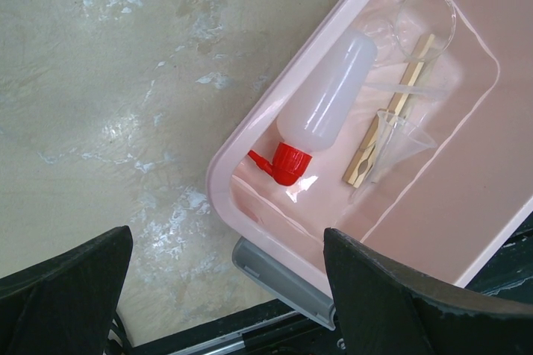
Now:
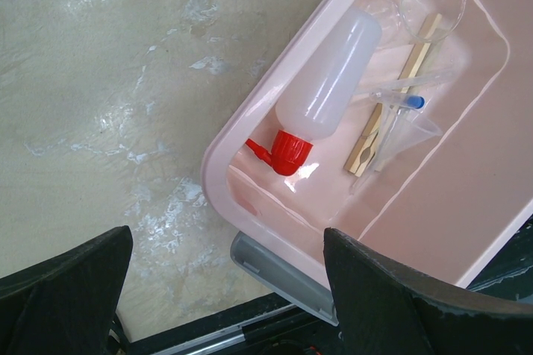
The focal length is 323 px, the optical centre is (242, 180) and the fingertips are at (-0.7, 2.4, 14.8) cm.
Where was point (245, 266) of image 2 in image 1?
[246, 270]
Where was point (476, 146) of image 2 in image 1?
[469, 159]
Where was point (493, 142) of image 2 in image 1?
[485, 155]
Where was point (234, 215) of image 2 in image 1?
[236, 221]
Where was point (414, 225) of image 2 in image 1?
[410, 234]
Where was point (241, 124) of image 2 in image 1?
[244, 136]
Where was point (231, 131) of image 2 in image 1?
[235, 142]
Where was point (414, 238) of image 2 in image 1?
[410, 246]
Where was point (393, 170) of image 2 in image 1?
[390, 181]
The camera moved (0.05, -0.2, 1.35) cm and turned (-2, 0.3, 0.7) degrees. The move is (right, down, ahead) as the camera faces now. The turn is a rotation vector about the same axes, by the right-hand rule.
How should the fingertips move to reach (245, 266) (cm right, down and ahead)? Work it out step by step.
Match in image 1: (246, 270)
Lens distortion: small
With the camera's turn undone = (246, 270) rotated by (2, -0.3, -0.7) degrees = (245, 258)
Shift in y = 258 − 266 = -8 px, too small to triangulate
Estimated depth ≈ 21.1 cm
Right of the camera = (x − centre x) × depth ÷ focal length = (245 − 242) × 21.1 ÷ 323 = 0.2 cm
Down from the camera = (y − centre y) × depth ÷ focal length = (266 − 180) × 21.1 ÷ 323 = 5.6 cm
Offset = (right, down, depth) − fingertips = (0.2, 5.6, 21.1) − (-0.7, 2.4, 14.8) = (0.9, 3.2, 6.3) cm
Between the fingers? no
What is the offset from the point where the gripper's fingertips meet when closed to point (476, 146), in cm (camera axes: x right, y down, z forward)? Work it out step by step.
Match in image 1: (469, 159)
Lens distortion: small
With the camera's turn undone = (469, 159) rotated by (2, -0.3, -0.7) degrees = (467, 145)
Shift in x = 467 − 476 = -9 px, too small to triangulate
Estimated depth ≈ 28.8 cm
Right of the camera ≈ 21.2 cm
Down from the camera ≈ -3.1 cm
Offset = (right, down, depth) − fingertips = (21.2, -3.1, 28.8) − (-0.7, 2.4, 14.8) = (21.9, -5.5, 14.0) cm
Between the fingers? no
